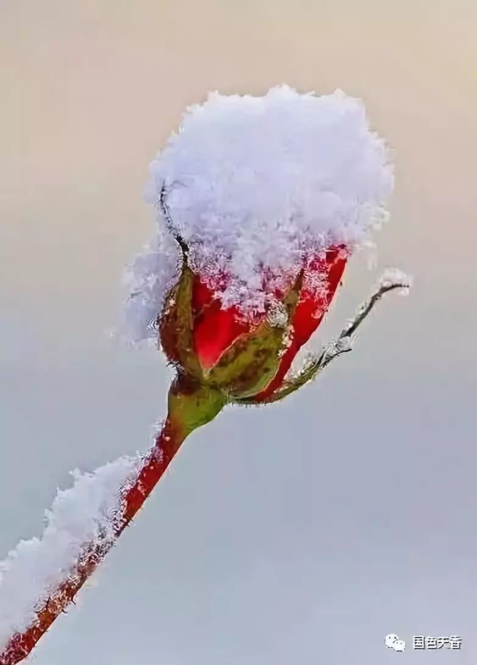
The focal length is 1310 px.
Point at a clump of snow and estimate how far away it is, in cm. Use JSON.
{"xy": [258, 196], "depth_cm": 14.7}
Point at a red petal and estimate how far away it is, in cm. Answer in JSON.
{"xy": [309, 312], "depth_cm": 14.7}
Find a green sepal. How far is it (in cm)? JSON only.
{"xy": [180, 323], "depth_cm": 14.6}
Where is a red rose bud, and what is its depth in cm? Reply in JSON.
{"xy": [240, 338], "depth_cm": 14.5}
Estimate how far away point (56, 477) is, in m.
0.21
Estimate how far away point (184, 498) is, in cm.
21.1
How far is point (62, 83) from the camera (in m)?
0.22
